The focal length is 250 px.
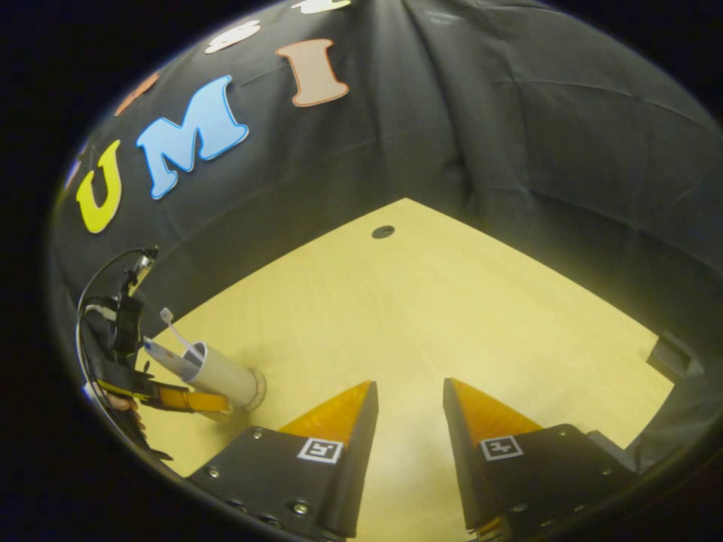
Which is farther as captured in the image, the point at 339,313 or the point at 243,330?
the point at 243,330

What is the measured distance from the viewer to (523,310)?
253mm

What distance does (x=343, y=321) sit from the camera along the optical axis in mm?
365

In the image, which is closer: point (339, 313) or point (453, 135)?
point (339, 313)

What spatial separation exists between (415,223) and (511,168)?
11.99 inches

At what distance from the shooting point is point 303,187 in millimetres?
606

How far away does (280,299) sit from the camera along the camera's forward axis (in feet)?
1.581

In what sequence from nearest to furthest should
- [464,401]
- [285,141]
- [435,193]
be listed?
1. [464,401]
2. [285,141]
3. [435,193]

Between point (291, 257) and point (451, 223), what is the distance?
41.8cm

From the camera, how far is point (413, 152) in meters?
0.623

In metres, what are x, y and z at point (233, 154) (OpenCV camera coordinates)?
(-0.345, -0.327, 0.484)

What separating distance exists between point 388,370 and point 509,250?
0.298 metres

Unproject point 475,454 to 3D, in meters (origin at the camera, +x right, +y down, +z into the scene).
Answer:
(0.036, 0.076, 0.056)

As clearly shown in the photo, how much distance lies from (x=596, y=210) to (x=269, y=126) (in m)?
0.791

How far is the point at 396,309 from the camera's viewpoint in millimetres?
343

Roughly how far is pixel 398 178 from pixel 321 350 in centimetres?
59.5

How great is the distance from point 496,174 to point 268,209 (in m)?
0.617

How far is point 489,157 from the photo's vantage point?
0.506 m

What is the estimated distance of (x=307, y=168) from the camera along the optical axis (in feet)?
1.914

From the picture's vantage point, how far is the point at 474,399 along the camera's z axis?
0.329 ft

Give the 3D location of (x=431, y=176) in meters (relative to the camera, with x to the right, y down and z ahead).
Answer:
(0.203, -0.336, 0.675)

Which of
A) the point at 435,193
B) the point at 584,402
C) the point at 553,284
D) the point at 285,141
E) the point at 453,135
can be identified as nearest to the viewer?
the point at 584,402
